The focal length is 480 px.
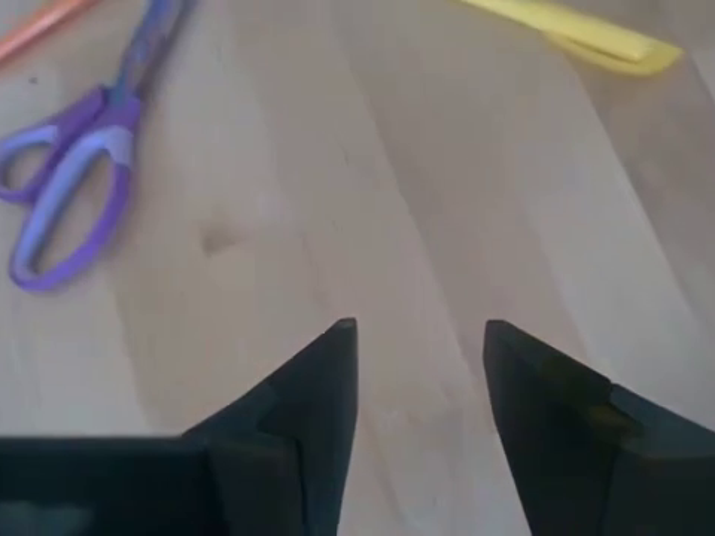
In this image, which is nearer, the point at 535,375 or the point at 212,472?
the point at 212,472

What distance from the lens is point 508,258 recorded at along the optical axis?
205mm

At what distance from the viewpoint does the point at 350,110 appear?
0.736ft

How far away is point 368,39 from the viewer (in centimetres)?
22.9

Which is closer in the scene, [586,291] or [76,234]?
[586,291]

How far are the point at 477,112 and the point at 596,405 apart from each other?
177mm

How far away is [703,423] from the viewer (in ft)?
0.611

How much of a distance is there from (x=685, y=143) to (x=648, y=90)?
0.094 ft

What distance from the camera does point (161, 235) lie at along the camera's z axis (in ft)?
0.742

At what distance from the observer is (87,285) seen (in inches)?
8.93

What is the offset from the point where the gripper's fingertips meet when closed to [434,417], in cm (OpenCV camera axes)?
(1.8, 4.4, 9.0)

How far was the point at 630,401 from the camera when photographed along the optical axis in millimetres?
67

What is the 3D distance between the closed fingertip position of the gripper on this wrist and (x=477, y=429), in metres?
0.106

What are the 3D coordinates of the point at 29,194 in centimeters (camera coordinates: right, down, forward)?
(-15.4, -3.5, 23.0)

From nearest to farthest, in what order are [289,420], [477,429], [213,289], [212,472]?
[212,472] < [289,420] < [477,429] < [213,289]

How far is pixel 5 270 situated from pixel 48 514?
24.4 cm

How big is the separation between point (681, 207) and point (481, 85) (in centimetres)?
10.1

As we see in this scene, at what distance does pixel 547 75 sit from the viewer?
21.5 centimetres

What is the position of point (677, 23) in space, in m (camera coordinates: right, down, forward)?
(0.144, -0.111, 0.211)

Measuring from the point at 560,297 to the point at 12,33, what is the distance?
298 millimetres

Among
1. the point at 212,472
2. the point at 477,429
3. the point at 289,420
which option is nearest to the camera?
the point at 212,472

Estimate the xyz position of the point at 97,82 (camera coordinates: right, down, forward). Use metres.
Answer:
(-0.130, -0.093, 0.243)

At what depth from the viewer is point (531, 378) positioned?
0.078 m

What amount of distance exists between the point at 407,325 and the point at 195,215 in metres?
0.109

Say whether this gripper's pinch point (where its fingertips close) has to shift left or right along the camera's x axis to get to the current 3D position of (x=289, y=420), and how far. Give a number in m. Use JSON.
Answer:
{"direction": "left", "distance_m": 0.023}

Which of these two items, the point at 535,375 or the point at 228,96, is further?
the point at 228,96

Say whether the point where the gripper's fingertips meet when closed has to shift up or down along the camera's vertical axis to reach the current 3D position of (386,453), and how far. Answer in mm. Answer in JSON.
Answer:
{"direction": "down", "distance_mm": 58}
